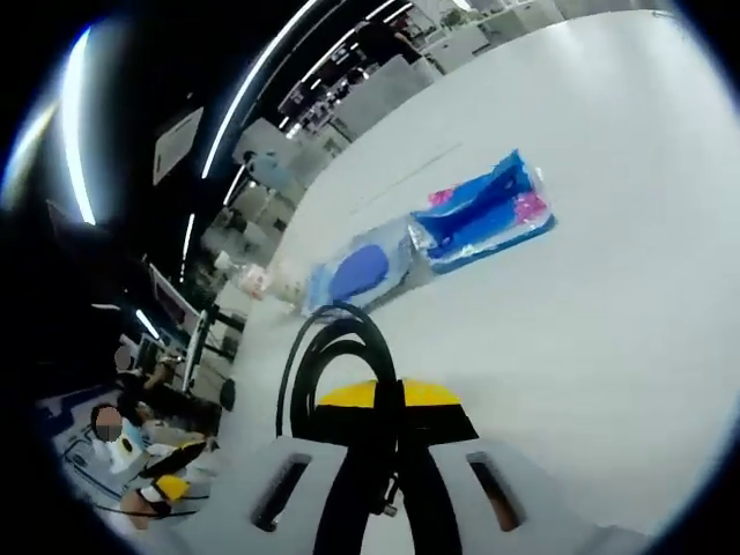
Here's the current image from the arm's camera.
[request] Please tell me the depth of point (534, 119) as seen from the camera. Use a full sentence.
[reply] The camera depth at point (534, 119) is 23.2 centimeters.
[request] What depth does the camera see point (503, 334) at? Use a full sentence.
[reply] By my estimate, point (503, 334) is 15.7 centimeters from the camera.
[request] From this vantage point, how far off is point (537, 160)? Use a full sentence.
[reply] The camera is separated from point (537, 160) by 20.5 centimeters.
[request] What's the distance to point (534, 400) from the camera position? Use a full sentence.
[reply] The estimated depth of point (534, 400) from the camera is 11.6 centimeters.
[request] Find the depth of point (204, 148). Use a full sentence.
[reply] Along the camera's viewing axis, point (204, 148) is 310.0 centimeters out.
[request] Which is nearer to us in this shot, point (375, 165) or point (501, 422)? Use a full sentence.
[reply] In this photo, of point (375, 165) and point (501, 422), the one closer to the camera is point (501, 422).
